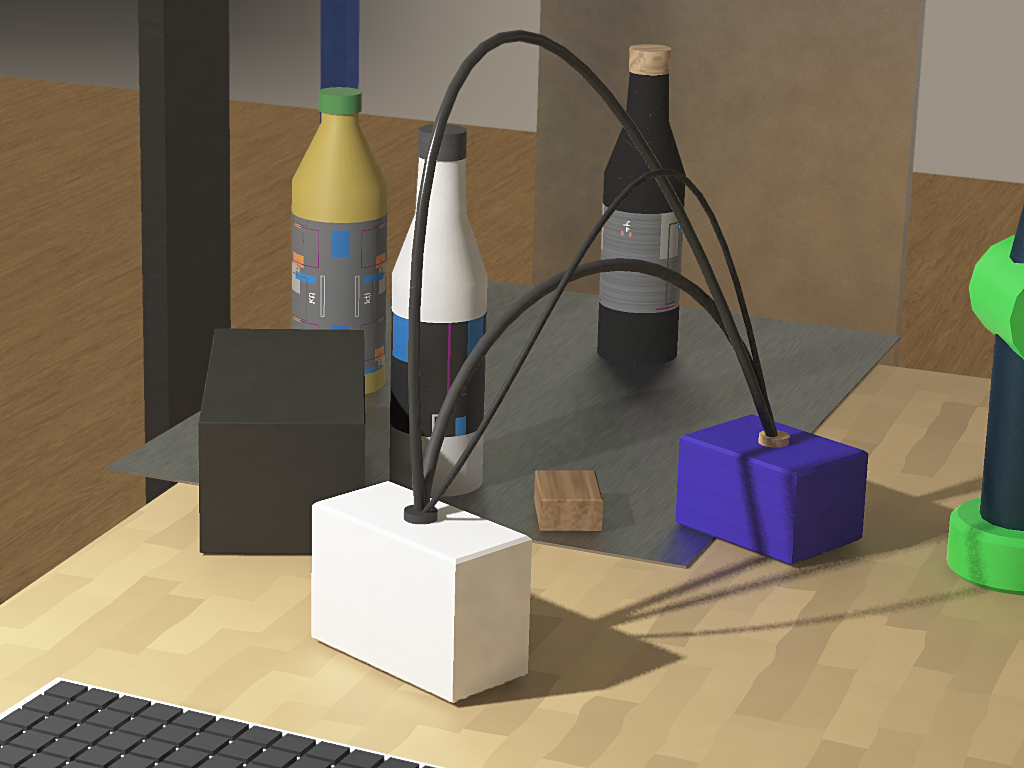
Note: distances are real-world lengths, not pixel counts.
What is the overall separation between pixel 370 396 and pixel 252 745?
59.8cm

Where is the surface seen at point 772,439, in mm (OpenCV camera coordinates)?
(158, 34, 1605)

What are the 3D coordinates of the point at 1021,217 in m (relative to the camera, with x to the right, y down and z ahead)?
(0.293, -0.096, 1.523)

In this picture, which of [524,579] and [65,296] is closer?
[524,579]

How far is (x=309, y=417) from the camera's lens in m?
1.56

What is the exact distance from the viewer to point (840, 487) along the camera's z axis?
1.59m

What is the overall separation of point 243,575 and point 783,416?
46.9 cm

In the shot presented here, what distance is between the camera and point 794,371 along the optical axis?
1.95 m

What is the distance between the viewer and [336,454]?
1.56 m

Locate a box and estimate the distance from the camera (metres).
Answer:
(278, 435), 1.553 metres

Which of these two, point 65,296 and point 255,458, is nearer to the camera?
point 255,458

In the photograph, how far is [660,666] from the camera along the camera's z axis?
1.44m

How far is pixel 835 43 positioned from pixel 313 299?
2.10 m

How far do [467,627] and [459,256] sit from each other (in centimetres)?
33.5

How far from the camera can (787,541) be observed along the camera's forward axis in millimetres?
1577

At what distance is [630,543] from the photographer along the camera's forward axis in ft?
5.28

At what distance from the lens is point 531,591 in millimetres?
1536

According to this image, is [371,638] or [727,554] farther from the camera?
[727,554]
